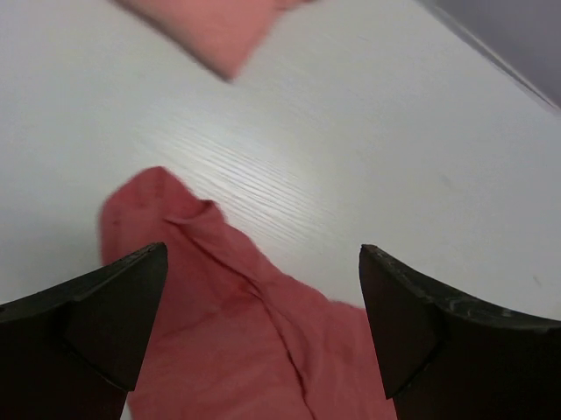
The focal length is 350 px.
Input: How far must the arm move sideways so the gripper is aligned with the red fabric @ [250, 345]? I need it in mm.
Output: Left 19 millimeters.
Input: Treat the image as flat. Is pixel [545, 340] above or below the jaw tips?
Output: Below.
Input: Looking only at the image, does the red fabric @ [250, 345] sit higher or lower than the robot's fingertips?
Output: Lower.
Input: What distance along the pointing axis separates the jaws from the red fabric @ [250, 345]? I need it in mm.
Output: Roughly 34 millimeters.
